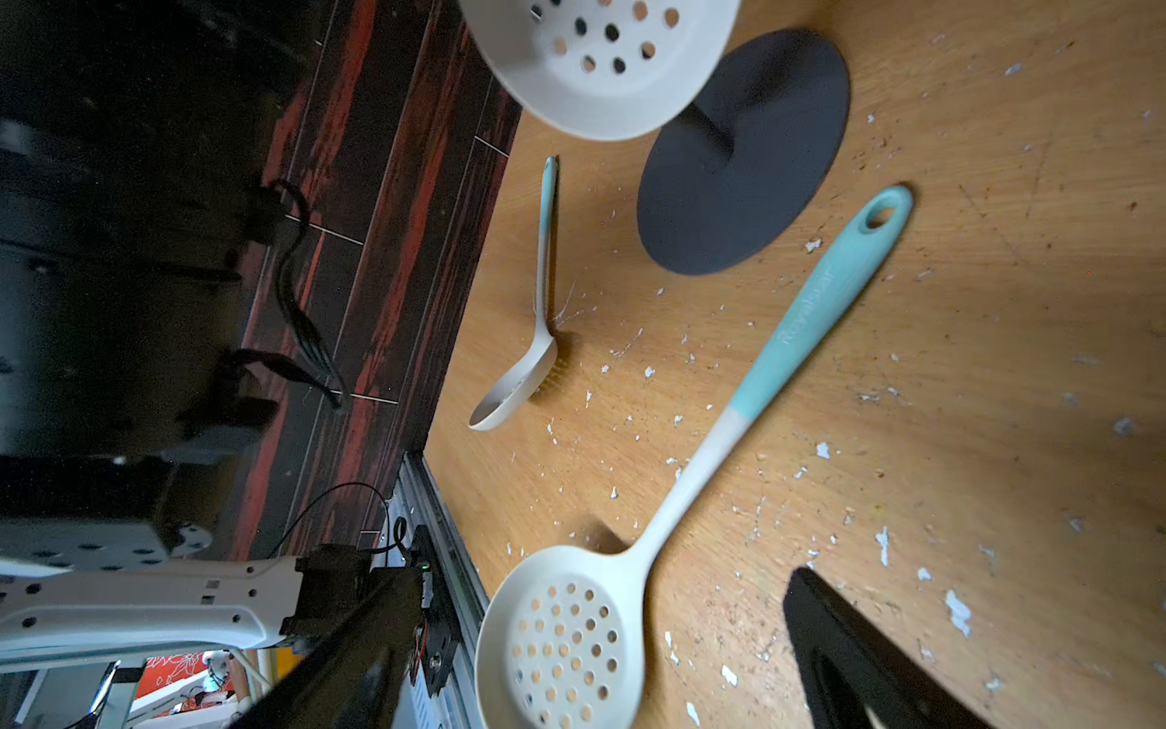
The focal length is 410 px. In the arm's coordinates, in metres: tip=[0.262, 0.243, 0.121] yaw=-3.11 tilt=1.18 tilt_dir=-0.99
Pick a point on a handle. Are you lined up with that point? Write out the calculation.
Handle: pixel (860, 249)
Going straight down, the gripper lands at: (831, 586)
Offset right in the picture ~ 0.047 m
Offset up in the picture ~ 0.118 m
Picture right, in the arm's axes = (cos(yaw), sin(yaw)) = (cos(-3.11), sin(-3.11)) = (-1.000, -0.032)
Picture up, in the arm's axes = (-sin(yaw), cos(yaw)) = (0.032, -1.000)
Move = offset right * picture right + offset up * picture up = 0.047 * (-1.000, -0.032) + 0.118 * (0.032, -1.000) = (-0.043, -0.120) m
New position = tip + move = (0.262, 0.243) + (-0.043, -0.120) = (0.219, 0.123) m
Distance to move = sqrt((-0.043)**2 + (-0.120)**2) = 0.127 m
Lined up (within 0.02 m)? 0.127 >= 0.02, so no
